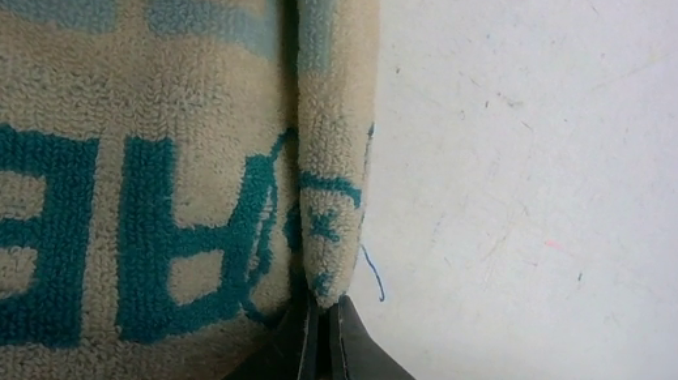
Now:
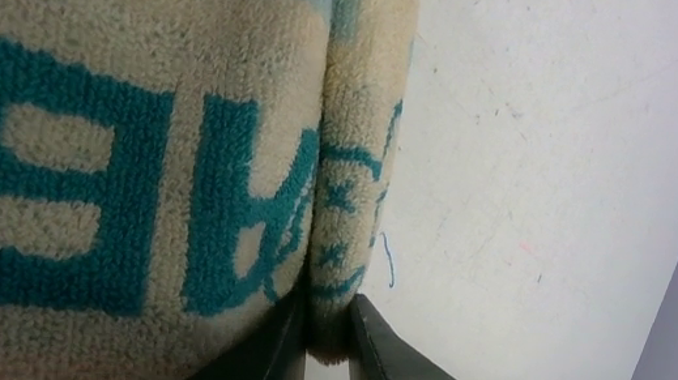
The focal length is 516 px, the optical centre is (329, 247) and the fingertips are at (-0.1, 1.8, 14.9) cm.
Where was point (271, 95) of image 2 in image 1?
[183, 130]
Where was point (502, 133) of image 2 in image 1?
[498, 126]
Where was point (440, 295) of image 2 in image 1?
[448, 305]
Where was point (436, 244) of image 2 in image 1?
[433, 251]
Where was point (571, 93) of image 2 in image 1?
[585, 72]
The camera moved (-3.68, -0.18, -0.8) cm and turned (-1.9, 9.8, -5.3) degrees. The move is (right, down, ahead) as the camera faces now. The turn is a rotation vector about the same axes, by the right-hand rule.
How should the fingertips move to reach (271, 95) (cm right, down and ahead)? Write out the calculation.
In image 1: (183, 130)
Lens distortion: small
Corrected for the turn = (183, 130) rotated by (1.9, -9.8, 5.3) degrees = (94, 85)
Parallax in x = 94 - 271 = -177 px
Pixels from centre = 94 - 329 = -235 px
Depth = (focal length * move right - pixels from centre * move ahead) / parallax = (516 * (-3.68) - (-235) * (-0.8)) / (-177) = (-1898.88 - 188) / (-177) = -2086.88 / (-177) = 11.8 cm
Right of the camera = (x - centre x) * depth / focal length = (271 - 329) * 11.8 / 516 = -1.3 cm
Down from the camera = (y - centre y) * depth / focal length = (95 - 247) * 11.8 / 516 = -3.5 cm
From the fingertips = (right, down, depth) - fingertips = (-1.3, -3.5, 11.8) - (-0.1, 1.8, 14.9) = (-1.2, -5.3, -3.1) cm
Would closing now pinch that exact spot? no
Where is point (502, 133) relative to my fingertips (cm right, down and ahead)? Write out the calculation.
In image 1: (498, 126)
Lens distortion: small
Corrected for the turn = (498, 126) rotated by (1.9, -9.8, 5.3) degrees = (416, 125)
Parallax in x = 416 - 502 = -86 px
Pixels from centre = 416 - 329 = 87 px
Depth = (focal length * move right - pixels from centre * move ahead) / parallax = (516 * (-3.68) - 87 * (-0.8)) / (-86) = (-1898.88 - (-69.6)) / (-86) = -1829.28 / (-86) = 21.3 cm
Right of the camera = (x - centre x) * depth / focal length = (502 - 329) * 21.3 / 516 = 7.1 cm
Down from the camera = (y - centre y) * depth / focal length = (133 - 247) * 21.3 / 516 = -4.7 cm
From the fingertips = (right, down, depth) - fingertips = (7.1, -4.7, 21.3) - (-0.1, 1.8, 14.9) = (7.2, -6.5, 6.4) cm
Would closing now pinch that exact spot? no
